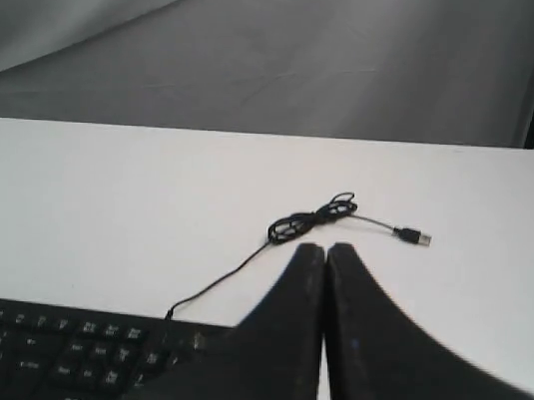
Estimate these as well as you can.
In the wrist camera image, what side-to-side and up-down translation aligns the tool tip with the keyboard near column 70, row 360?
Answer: Move 19.2 cm to the left and 20.2 cm down to align with the keyboard.
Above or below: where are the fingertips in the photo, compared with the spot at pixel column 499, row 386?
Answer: In the photo, the fingertips are above the spot at pixel column 499, row 386.
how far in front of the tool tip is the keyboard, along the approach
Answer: Close to 21.1 cm.
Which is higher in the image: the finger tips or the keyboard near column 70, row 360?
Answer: In the image, the finger tips appear higher than the keyboard near column 70, row 360.
